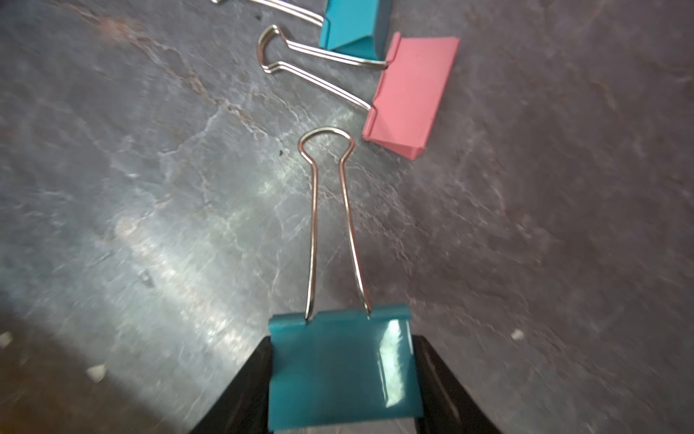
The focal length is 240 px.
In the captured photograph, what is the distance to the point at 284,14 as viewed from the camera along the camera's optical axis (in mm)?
130

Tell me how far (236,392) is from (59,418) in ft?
0.51

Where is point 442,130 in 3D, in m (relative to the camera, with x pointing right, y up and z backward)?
(0.057, 0.045, -0.139)

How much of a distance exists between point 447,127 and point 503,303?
0.10 m

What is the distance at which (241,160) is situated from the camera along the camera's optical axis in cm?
13.3

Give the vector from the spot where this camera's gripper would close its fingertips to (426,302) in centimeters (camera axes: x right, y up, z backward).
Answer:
(4.9, 0.2, -4.9)

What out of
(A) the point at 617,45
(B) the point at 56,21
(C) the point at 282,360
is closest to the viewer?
(C) the point at 282,360

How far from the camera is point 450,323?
146 millimetres

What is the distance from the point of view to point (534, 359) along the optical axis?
5.94 inches

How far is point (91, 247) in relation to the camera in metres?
0.13

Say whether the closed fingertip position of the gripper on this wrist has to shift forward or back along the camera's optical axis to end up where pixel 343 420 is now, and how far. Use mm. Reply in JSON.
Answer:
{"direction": "back", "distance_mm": 17}

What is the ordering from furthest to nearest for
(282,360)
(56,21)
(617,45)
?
(617,45), (56,21), (282,360)

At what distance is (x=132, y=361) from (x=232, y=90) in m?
0.15

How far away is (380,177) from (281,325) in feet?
0.29

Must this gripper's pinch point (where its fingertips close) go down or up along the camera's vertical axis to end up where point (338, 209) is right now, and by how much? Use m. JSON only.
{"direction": "up", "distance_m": 0.053}

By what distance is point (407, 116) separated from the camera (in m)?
0.12

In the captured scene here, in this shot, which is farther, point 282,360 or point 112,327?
point 112,327

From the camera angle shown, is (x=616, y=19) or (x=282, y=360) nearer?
(x=282, y=360)

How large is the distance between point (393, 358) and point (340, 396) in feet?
0.07

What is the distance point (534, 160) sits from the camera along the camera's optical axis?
143 mm

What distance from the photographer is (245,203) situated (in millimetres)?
134

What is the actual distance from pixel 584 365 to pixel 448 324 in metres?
0.09

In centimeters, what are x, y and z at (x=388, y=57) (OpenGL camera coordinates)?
(2.3, 7.3, -12.2)

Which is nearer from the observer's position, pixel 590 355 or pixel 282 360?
pixel 282 360

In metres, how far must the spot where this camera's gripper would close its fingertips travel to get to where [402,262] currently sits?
0.06

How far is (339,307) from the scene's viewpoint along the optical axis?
0.14 meters

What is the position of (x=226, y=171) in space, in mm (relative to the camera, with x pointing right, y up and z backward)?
(-63, 21, -133)
